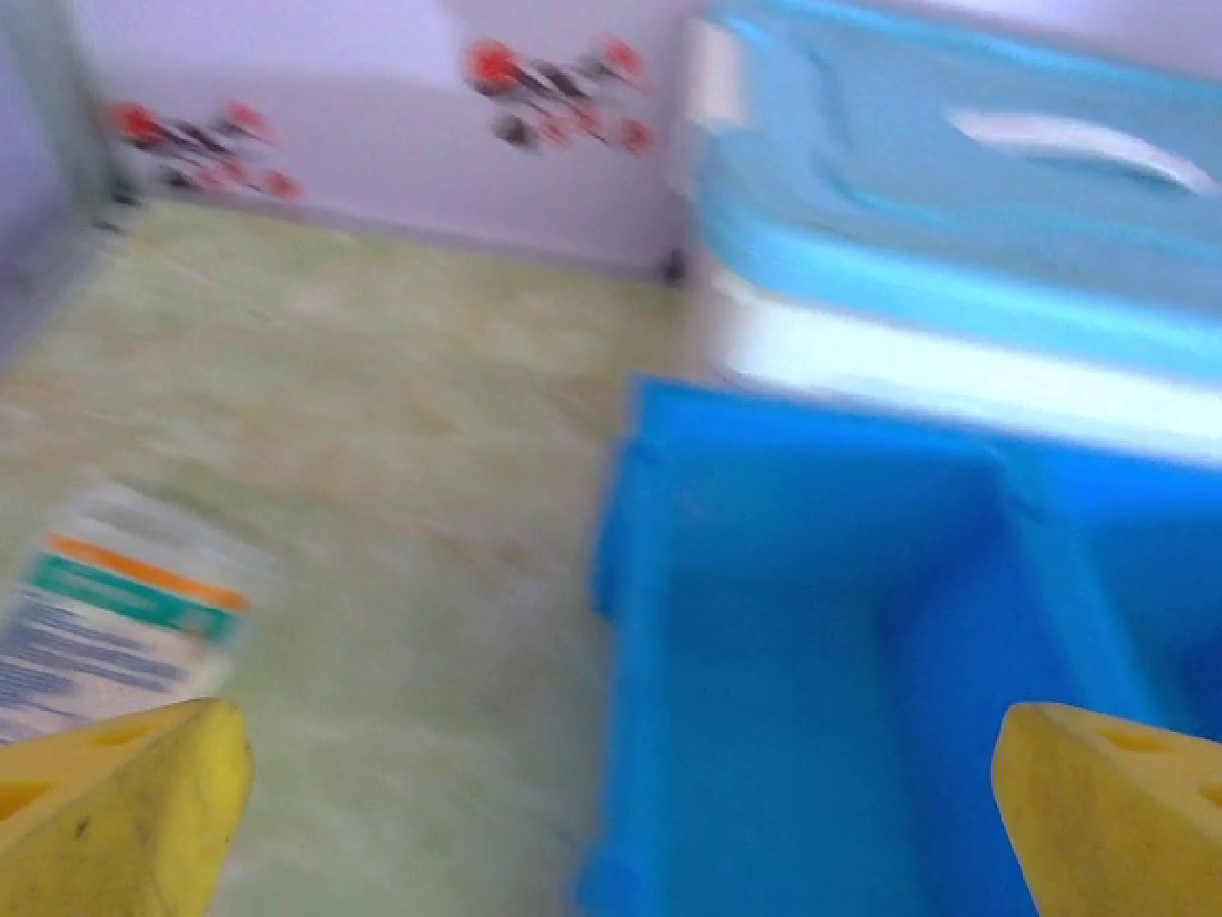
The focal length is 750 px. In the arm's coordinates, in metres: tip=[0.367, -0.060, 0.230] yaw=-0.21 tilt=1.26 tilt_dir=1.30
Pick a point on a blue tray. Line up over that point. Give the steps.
Blue tray: pixel (837, 591)
Where the gripper would land: below the image
Error right in the image: about 0.140 m
Error up in the image: about 0.155 m
Image right, in the arm's axes = (cos(yaw), sin(yaw)) = (cos(-0.21), sin(-0.21)) = (0.978, -0.208)
Image up, in the arm's axes = (-sin(yaw), cos(yaw)) = (0.208, 0.978)
Move = error right * image right + error up * image up = 0.140 * (0.978, -0.208) + 0.155 * (0.208, 0.978) = (0.169, 0.122) m
Target = tip + move = (0.367, -0.060) + (0.169, 0.122) = (0.536, 0.062) m
Distance to move = sqrt(0.169^2 + 0.122^2) = 0.208 m
Lined up to begin with (within 0.02 m)? 0.208 >= 0.02, so no
